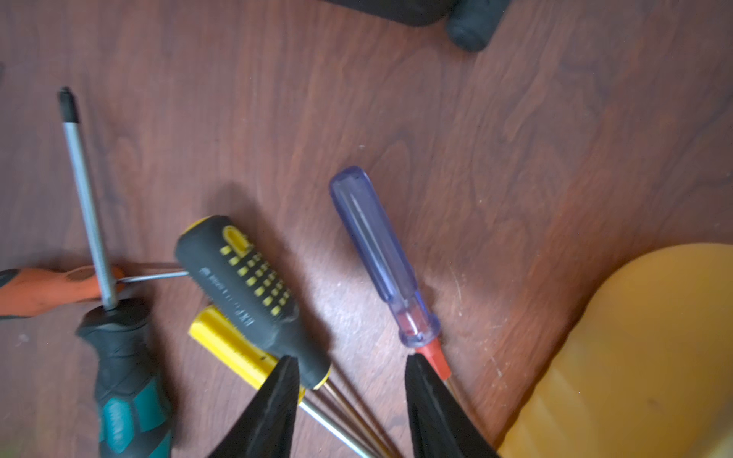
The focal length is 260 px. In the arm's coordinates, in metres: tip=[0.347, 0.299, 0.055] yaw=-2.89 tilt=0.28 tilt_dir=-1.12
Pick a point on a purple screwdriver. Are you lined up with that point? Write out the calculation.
Purple screwdriver: pixel (376, 241)
Spot straight below the gripper: (360, 310)
Gap right in the picture ≈ 0.008 m
Gap up in the picture ≈ 0.040 m
Picture right, in the arm's axes = (cos(yaw), sin(yaw)) = (cos(-2.89), sin(-2.89)) = (-0.969, -0.249)
Picture up, in the arm's axes = (-sin(yaw), cos(yaw)) = (0.249, -0.969)
Move = gap right * picture right + gap up * picture up = 0.008 * (-0.969, -0.249) + 0.040 * (0.249, -0.969) = (0.002, -0.041) m
Target = tip + move = (0.347, 0.299) + (0.002, -0.041) = (0.349, 0.258) m
Length of the move = sqrt(0.002^2 + (-0.041)^2) = 0.041 m
Lined up (within 0.02 m)? 0.041 >= 0.02, so no
